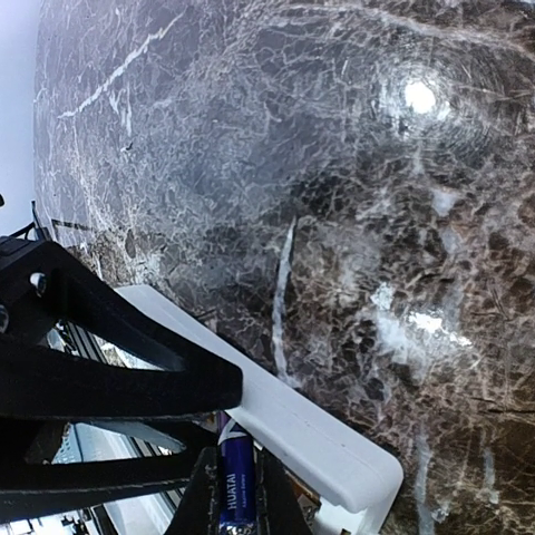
> Robot, how far are your fingertips from the purple battery (cm)?
approx. 2.0 cm
